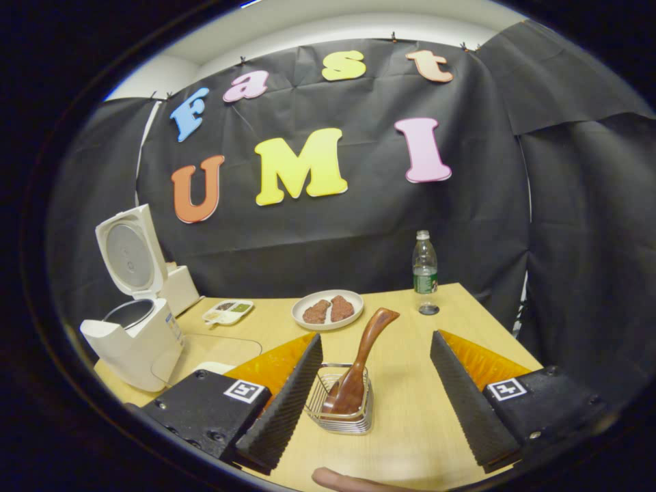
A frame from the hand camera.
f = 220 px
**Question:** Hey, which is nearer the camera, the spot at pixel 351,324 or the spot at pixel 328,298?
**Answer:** The nearer one is the spot at pixel 351,324.

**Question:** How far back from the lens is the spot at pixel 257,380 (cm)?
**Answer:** Close to 8.6 centimeters.

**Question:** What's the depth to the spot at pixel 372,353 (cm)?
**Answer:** The camera is 38.4 centimeters from the spot at pixel 372,353.

